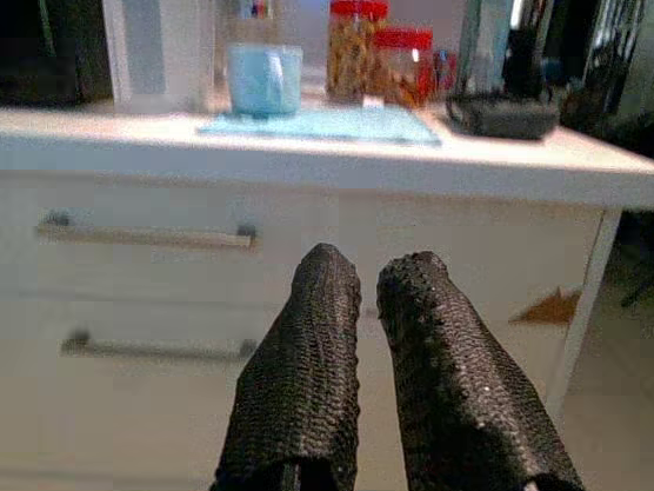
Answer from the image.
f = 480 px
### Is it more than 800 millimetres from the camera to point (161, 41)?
No

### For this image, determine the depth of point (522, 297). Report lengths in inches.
Roughly 17.6 inches

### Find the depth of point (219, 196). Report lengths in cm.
Roughly 40.5 centimetres

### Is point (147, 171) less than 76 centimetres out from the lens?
Yes

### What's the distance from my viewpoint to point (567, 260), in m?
Roughly 0.430 metres

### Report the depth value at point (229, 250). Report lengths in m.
Roughly 0.424 metres

